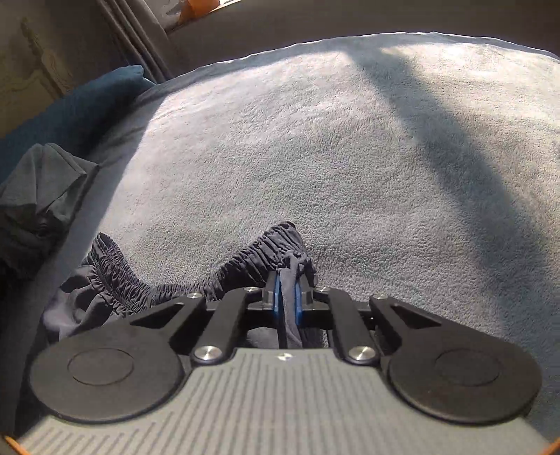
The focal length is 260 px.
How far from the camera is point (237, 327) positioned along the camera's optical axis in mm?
70

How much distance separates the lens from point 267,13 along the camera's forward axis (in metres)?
0.98

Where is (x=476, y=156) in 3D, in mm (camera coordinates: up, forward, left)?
(58, 189, -176)

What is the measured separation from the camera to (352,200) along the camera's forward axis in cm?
21.1

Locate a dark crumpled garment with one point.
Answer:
(38, 195)

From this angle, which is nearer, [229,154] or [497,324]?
[497,324]

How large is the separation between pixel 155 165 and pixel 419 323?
0.41 m

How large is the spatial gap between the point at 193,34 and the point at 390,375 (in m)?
1.64

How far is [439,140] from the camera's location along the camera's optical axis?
0.21m

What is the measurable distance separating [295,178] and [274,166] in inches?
1.35

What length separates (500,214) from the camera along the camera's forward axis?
0.504ft

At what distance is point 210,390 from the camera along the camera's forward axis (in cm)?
4.5

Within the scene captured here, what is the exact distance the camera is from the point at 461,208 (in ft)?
0.56

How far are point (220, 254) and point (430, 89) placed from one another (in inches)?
12.27

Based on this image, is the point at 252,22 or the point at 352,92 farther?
the point at 252,22

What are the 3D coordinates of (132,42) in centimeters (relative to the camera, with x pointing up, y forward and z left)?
(98.2, 101.7, 84.7)

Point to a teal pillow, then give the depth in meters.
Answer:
(81,104), 0.533 meters

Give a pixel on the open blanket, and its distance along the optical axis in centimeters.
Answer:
[350,157], 23.9 centimeters

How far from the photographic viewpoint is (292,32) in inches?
40.09

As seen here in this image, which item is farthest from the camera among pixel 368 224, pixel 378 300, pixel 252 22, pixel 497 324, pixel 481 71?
pixel 252 22
